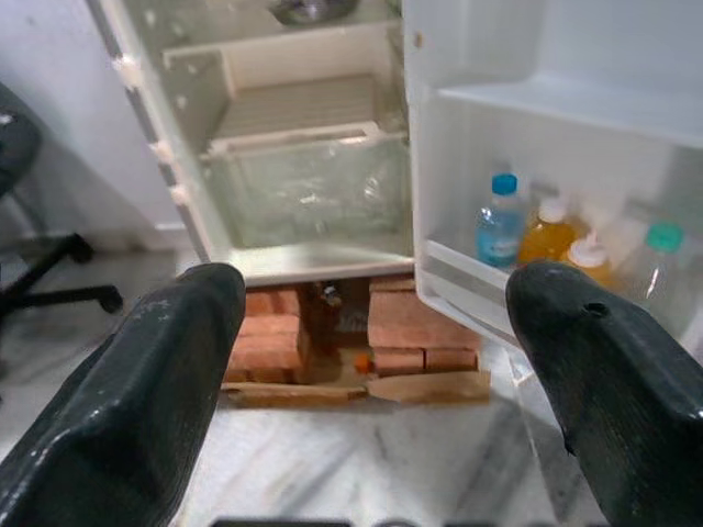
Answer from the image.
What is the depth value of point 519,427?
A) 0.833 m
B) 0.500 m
A
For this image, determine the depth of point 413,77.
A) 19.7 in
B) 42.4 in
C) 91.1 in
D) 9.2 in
A
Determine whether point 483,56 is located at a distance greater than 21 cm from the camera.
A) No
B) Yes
B
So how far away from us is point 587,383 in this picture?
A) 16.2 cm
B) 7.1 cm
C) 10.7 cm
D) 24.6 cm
B
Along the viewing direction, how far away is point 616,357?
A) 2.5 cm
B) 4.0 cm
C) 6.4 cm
C
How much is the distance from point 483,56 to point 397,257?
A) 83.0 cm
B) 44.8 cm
B
